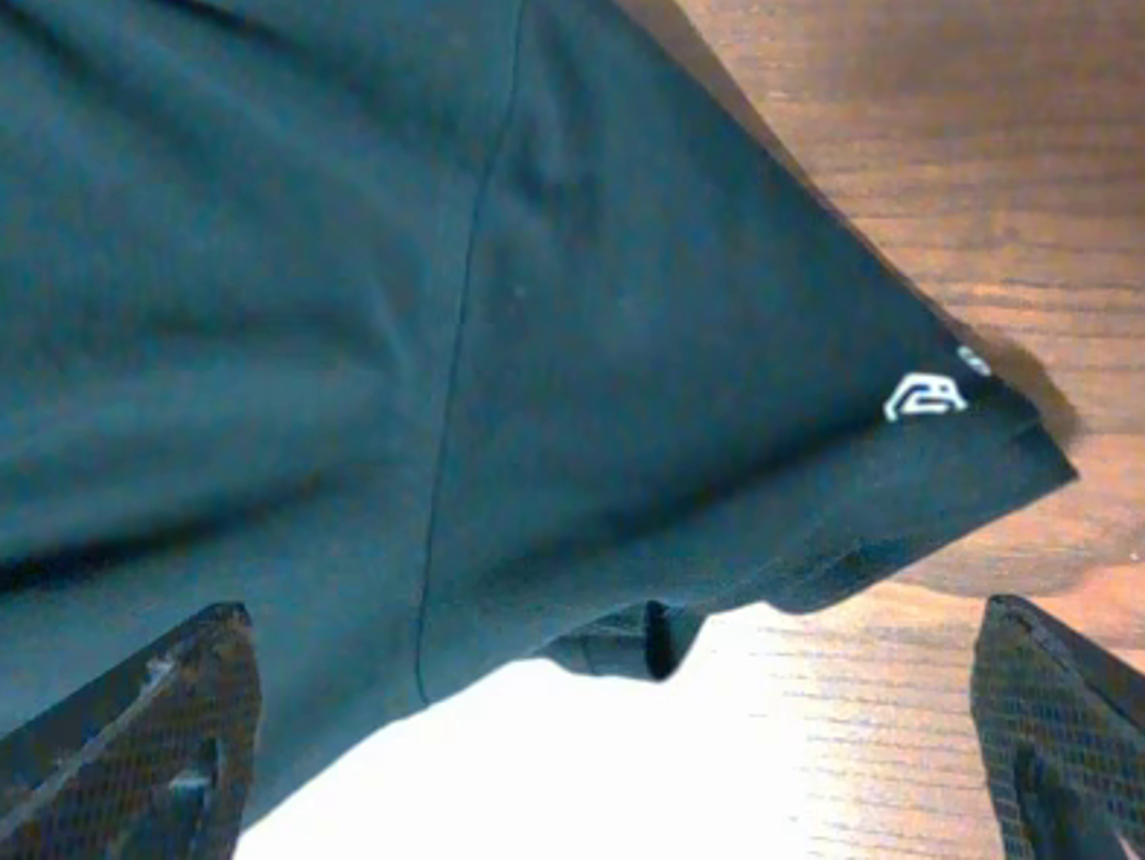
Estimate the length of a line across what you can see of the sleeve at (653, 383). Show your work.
True span ≈ 14.5 cm
Endpoints: (425, 624), (821, 208)
Span in pixels = sqrt((821 - 425)^2 + (624 - 208)^2) = 574 px
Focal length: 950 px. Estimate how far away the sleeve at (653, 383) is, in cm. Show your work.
Depth = focal length * true span / span in pixels = 950 * 14.5 / 574 = 24.0 cm
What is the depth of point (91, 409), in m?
0.260
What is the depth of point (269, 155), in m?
0.260
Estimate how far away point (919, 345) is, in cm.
23.1
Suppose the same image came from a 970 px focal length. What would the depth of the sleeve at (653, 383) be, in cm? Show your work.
Depth = focal length * true span / span in pixels = 970 * 14.5 / 574 = 24.5 cm
